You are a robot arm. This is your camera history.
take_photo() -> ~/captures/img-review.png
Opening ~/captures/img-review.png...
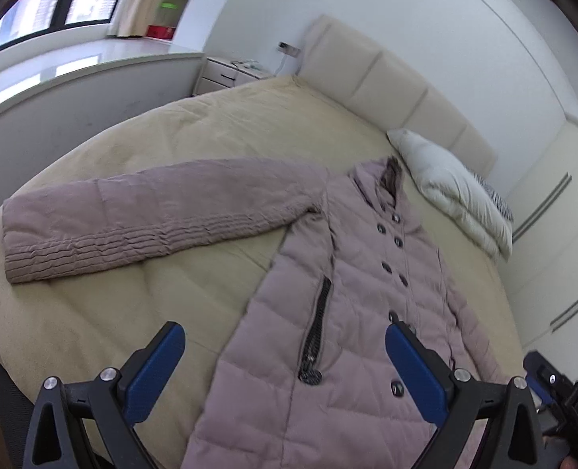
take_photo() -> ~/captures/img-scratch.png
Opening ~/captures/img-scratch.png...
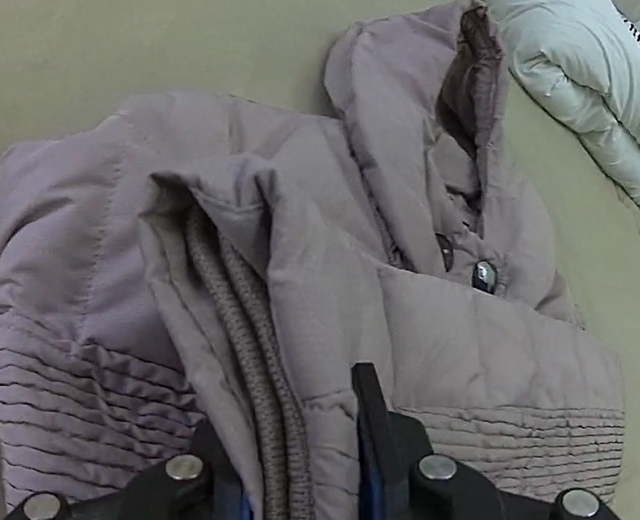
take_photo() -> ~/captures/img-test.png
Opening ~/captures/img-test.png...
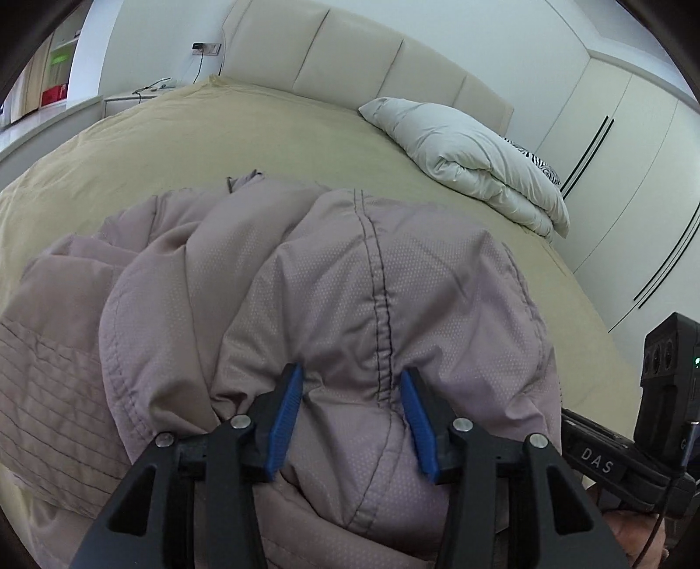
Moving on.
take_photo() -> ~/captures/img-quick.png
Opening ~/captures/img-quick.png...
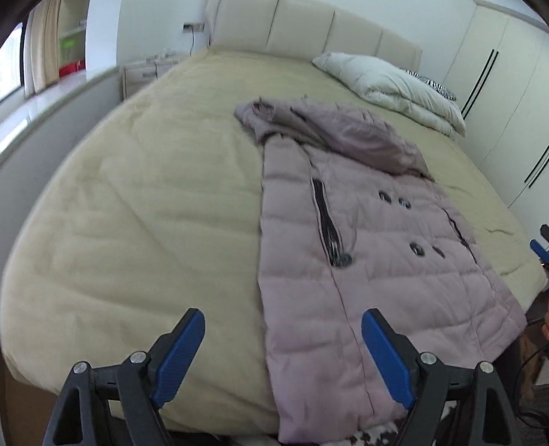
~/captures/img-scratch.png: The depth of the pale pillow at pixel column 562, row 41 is 749 mm.
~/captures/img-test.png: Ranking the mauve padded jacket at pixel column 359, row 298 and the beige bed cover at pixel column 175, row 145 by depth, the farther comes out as the beige bed cover.
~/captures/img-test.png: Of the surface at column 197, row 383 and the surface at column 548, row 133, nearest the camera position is the surface at column 197, row 383.
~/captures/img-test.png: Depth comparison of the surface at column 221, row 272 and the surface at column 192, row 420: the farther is the surface at column 221, row 272.
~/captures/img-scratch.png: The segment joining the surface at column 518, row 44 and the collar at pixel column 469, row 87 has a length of 490 mm.
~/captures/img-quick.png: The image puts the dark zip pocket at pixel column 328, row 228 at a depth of 278 mm.
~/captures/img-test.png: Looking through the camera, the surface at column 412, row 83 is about 1112 mm away.
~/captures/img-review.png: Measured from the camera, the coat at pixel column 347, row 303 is 293 mm away.
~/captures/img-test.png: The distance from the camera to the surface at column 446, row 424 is 76 mm.
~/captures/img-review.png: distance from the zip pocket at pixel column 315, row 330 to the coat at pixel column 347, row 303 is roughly 73 mm
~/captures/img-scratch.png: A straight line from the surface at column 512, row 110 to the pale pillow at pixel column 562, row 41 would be 211 mm long.
